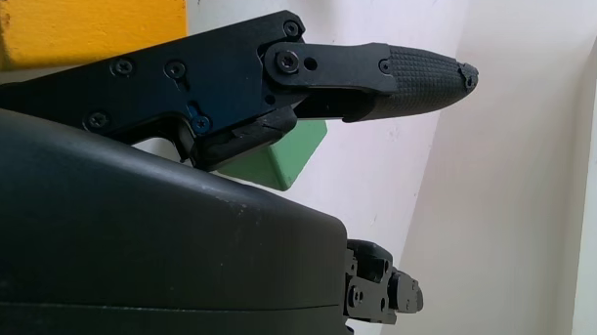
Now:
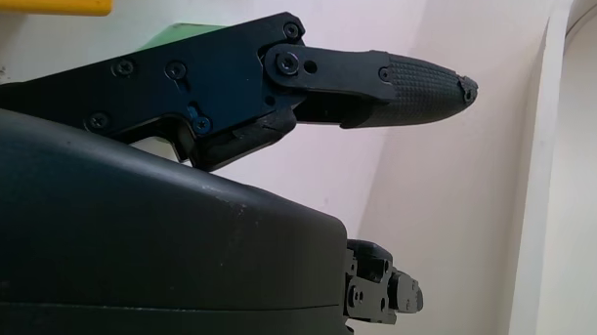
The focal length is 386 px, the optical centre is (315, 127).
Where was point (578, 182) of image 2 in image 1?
out of view
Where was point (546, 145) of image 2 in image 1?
out of view
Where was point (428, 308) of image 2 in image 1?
[476, 326]
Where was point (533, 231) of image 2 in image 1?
[594, 250]
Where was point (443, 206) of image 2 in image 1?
[489, 218]
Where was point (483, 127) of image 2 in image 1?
[531, 135]
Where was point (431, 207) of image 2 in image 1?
[477, 219]
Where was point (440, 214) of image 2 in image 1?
[486, 227]
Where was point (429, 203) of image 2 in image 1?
[475, 215]
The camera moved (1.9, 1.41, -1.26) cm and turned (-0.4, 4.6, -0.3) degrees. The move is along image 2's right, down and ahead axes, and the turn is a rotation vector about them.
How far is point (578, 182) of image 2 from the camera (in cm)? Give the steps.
In image 1: out of view, so can't triangulate
Depth by eye ≈ 82.4 cm
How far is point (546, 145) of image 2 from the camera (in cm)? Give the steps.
In image 1: out of view, so can't triangulate
Depth by eye ≈ 68.5 cm
